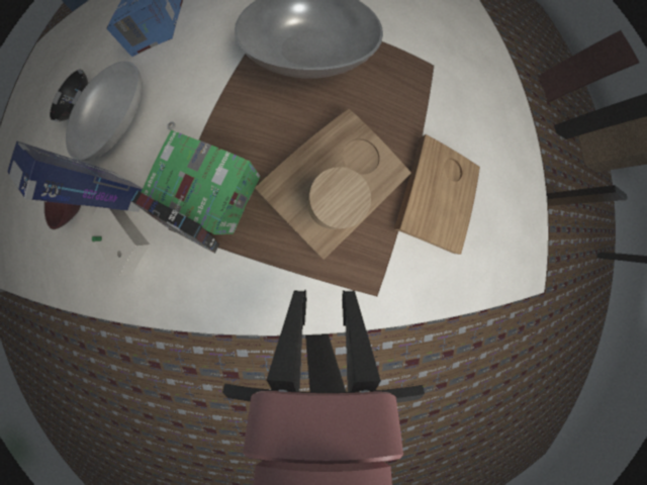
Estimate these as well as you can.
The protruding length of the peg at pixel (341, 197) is 1.8 inches.
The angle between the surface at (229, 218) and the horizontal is 90°.
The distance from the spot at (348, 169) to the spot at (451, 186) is 5.7 inches.
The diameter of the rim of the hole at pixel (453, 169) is 1.1 inches.
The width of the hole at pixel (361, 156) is 1.5 inches.
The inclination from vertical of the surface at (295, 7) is 35°.
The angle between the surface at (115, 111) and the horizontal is 0°.
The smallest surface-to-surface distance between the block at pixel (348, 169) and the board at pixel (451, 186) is 0.3 inches.
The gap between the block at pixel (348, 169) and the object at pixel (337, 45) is 1.6 inches.
